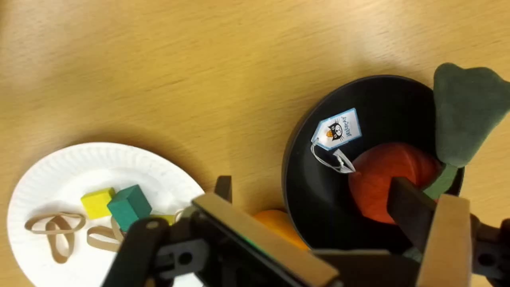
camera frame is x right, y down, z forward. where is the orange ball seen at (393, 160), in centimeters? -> 12.7, 1.4, 26.9
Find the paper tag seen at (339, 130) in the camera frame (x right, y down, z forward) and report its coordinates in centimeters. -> 8.7, -1.6, 30.6
